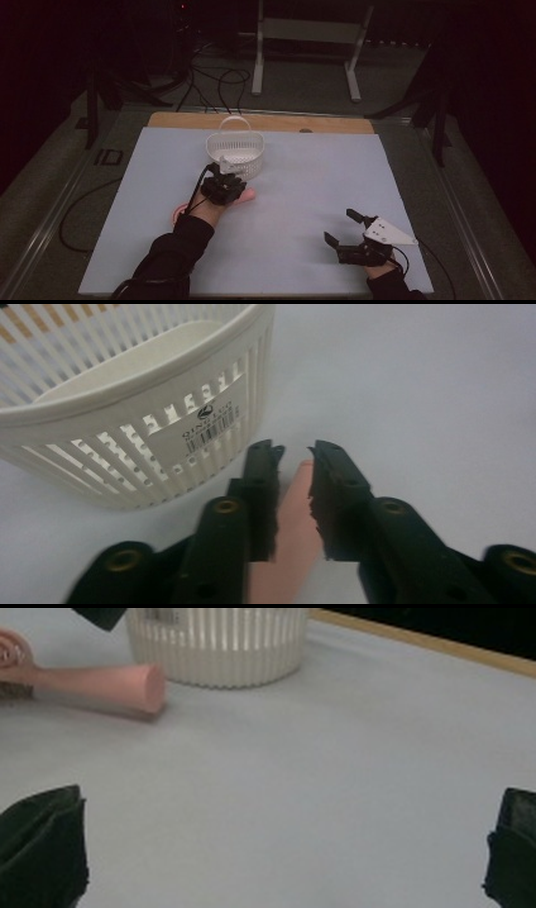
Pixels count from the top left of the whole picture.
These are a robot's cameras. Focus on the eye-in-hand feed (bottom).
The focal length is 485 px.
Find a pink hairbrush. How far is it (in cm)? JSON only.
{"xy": [18, 675], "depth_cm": 32.8}
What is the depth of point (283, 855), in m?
0.221
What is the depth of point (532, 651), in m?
1.535
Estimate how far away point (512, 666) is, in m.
0.405
